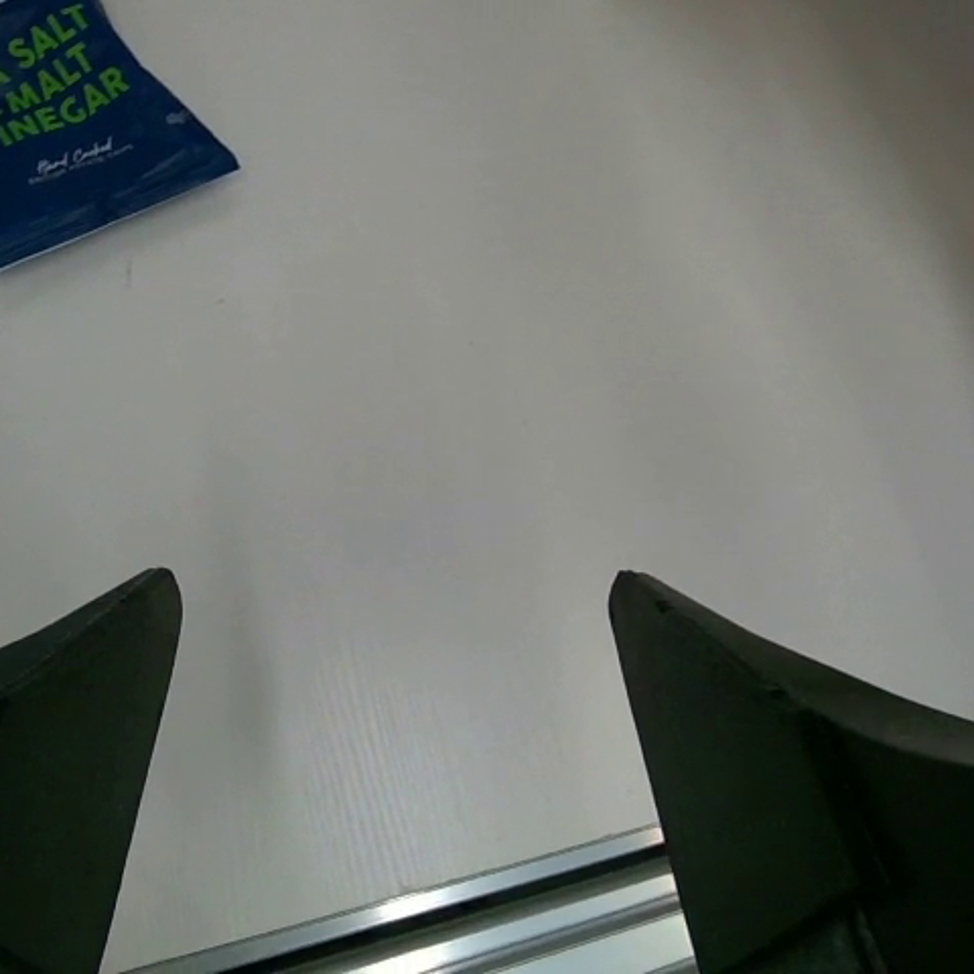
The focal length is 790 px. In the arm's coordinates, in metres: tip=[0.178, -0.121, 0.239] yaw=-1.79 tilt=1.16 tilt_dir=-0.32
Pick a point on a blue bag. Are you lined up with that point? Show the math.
Blue bag: at (35, 120)
Where the gripper would land if lowered vertically: (284, 672)
Error right in the image: about -0.137 m
Error up in the image: about 0.253 m
Image right, in the arm's axes = (cos(yaw), sin(yaw)) = (cos(-1.79), sin(-1.79)) = (-0.217, -0.976)
Image up, in the arm's axes = (-sin(yaw), cos(yaw)) = (0.976, -0.217)
Move = error right * image right + error up * image up = -0.137 * (-0.217, -0.976) + 0.253 * (0.976, -0.217) = (0.277, 0.079) m
Goal = tip + move = (0.178, -0.121) + (0.277, 0.079) = (0.455, -0.042) m
Length of the move = sqrt(0.277^2 + 0.079^2) = 0.288 m
Lined up (within 0.02 m)? 0.288 >= 0.02, so no
